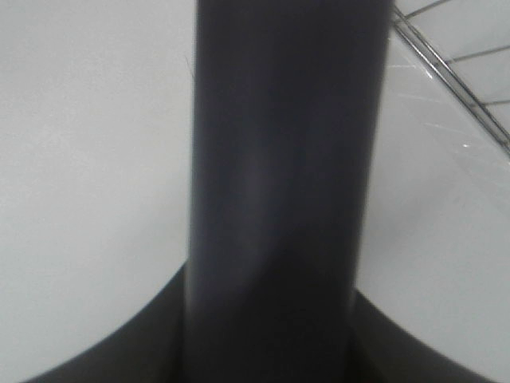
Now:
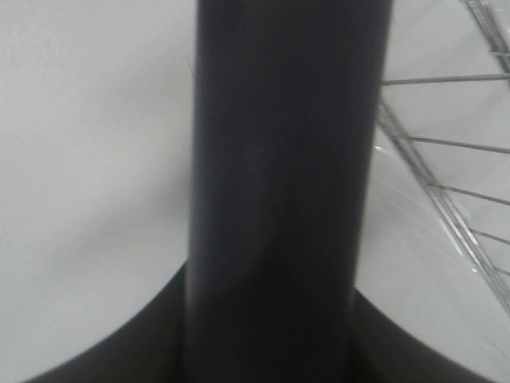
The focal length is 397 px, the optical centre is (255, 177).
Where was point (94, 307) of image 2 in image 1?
[148, 196]
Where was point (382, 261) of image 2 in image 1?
[412, 148]
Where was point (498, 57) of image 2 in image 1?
out of view
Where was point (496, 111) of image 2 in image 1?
out of view
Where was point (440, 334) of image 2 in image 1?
[487, 224]
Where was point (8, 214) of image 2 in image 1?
[69, 116]
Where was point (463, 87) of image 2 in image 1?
out of view
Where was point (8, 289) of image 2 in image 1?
[77, 181]
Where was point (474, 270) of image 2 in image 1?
out of view
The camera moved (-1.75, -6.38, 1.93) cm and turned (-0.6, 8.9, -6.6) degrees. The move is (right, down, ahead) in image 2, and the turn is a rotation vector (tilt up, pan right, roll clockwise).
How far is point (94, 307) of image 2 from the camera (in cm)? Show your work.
Match in image 1: (148, 196)
Lens distortion: small
With the camera's turn undone = (148, 196) rotated by (0.6, -8.9, 6.6) degrees = (77, 176)
Disparity in y = 176 - 307 = -131 px
Pixels from centre = 176 - 177 = -1 px
Depth = (focal length * move down - pixels from centre * move ahead) / disparity = (397 * (-6.38) - (-1) * 1.93) / (-131) = (-2532.86 - (-1.93)) / (-131) = -2530.93 / (-131) = 19.3 cm
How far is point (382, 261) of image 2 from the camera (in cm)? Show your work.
Match in image 1: (412, 148)
Lens distortion: small
With the camera's turn undone = (412, 148) rotated by (0.6, -8.9, 6.6) degrees = (347, 159)
Disparity in y = 159 - 261 = -102 px
Pixels from centre = 159 - 177 = -18 px
Depth = (focal length * move down - pixels from centre * move ahead) / disparity = (397 * (-6.38) - (-18) * 1.93) / (-102) = (-2532.86 - (-34.74)) / (-102) = -2498.12 / (-102) = 24.5 cm
